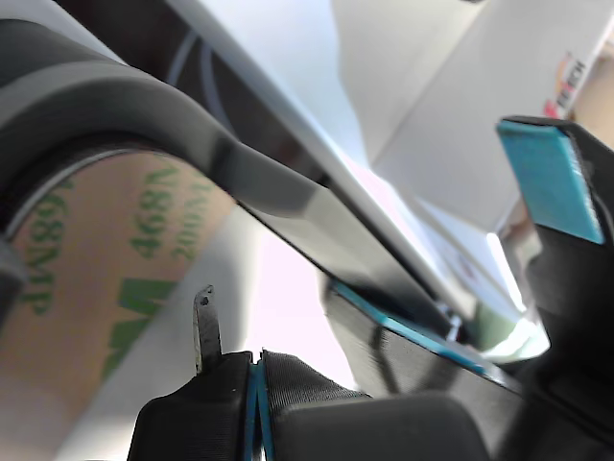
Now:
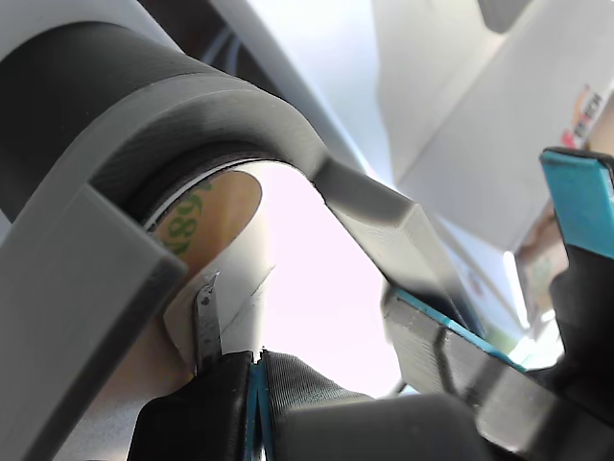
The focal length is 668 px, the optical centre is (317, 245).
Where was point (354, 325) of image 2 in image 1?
[289, 324]
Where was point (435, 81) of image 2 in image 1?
[405, 56]
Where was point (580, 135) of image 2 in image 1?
[563, 105]
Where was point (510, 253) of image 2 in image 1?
[494, 234]
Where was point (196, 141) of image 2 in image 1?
[62, 136]
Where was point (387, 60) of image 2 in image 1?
[348, 36]
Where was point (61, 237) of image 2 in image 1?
out of view
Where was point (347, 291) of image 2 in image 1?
[273, 288]
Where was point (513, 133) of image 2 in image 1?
[492, 107]
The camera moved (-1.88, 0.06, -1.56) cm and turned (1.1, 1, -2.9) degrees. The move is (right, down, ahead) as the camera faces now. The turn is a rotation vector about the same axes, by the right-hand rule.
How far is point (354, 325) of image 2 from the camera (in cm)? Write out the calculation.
Match in image 1: (289, 324)
Lens distortion: small
With the camera's turn undone = (289, 324) rotated by (-1.1, -1, 2.9) degrees = (273, 335)
Disparity in x = 273 - 354 = -81 px
Pixels from centre = 273 - 317 = -44 px
Depth = (focal length * move right - pixels from centre * move ahead) / disparity = (668 * (-1.88) - (-44) * (-1.56)) / (-81) = (-1255.84 - 68.64) / (-81) = -1324.48 / (-81) = 16.4 cm
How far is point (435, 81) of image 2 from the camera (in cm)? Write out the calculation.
Match in image 1: (405, 56)
Lens distortion: too large to triangulate
Estimated depth ~ 33.1 cm
